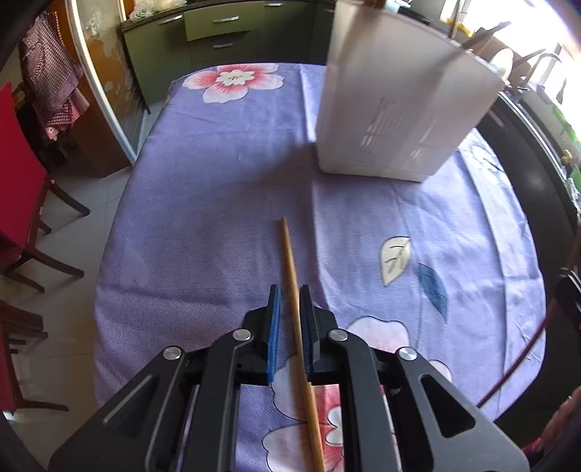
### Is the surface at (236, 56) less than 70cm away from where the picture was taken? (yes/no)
No.

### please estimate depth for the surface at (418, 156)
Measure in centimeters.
17.4cm.

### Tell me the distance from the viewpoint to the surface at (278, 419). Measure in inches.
4.7in.

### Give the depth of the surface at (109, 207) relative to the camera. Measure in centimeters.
93.8cm.

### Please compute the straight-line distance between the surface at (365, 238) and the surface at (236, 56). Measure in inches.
64.0in.

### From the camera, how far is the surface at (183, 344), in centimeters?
13.7cm.

